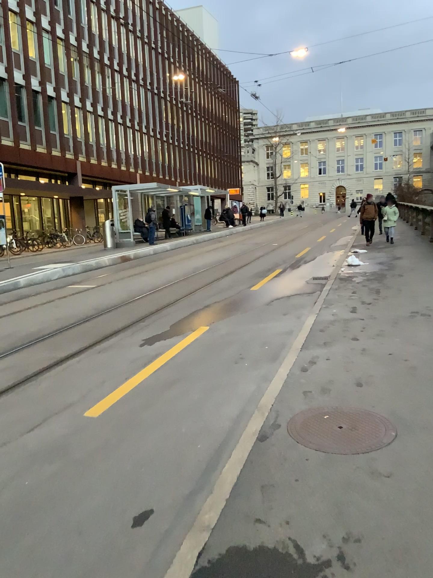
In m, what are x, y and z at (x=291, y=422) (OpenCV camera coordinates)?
(0.55, 1.02, 3.53)

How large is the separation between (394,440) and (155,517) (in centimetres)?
159

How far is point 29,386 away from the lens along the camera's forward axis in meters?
4.83

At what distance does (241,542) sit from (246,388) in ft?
7.08

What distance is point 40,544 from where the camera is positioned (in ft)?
8.25

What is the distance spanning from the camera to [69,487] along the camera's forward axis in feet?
9.94

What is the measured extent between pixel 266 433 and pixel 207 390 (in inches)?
46.4

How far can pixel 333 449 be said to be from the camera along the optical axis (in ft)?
10.1

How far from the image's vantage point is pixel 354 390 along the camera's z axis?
400 centimetres

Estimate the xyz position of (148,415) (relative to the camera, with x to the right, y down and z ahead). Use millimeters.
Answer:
(-563, 1120, 4055)

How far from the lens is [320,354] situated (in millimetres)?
4965

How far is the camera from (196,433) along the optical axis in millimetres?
3654

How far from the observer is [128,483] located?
3.04 metres

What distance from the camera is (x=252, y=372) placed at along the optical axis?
484 cm

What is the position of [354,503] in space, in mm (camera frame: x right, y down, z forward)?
(726, 1155, 2516)

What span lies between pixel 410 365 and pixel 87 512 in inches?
120
